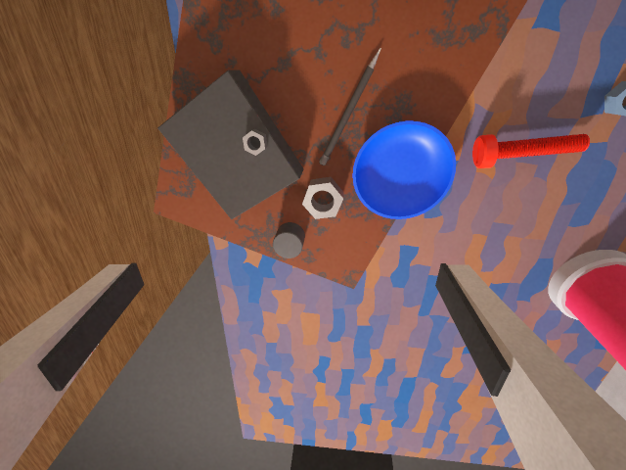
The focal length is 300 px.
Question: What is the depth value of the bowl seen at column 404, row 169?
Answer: 12.2 inches from the camera.

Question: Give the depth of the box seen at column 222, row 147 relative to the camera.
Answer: 11.3 inches from the camera.

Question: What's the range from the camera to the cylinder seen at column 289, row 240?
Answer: Looks like 13.3 inches.

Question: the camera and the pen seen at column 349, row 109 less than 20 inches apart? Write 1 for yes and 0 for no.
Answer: 1

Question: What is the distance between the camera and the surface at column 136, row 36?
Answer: Close to 28.6 inches.

